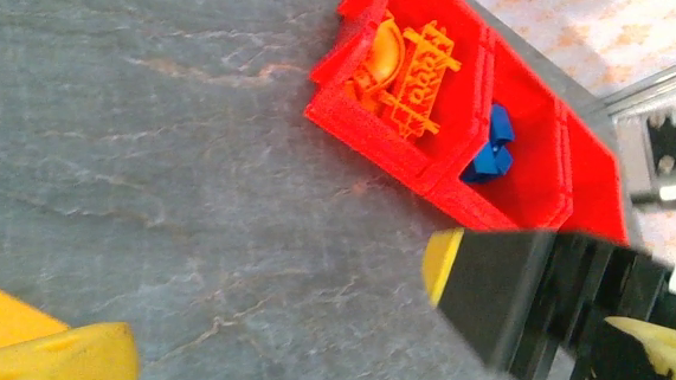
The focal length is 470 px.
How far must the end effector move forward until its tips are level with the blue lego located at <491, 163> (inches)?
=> 13.1 inches or so.
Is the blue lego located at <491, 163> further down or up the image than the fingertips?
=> In the image, the blue lego located at <491, 163> appears further up.
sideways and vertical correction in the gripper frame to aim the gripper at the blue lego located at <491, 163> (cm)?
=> It's 12.3 centimetres right and 11.3 centimetres down in the gripper's frame.
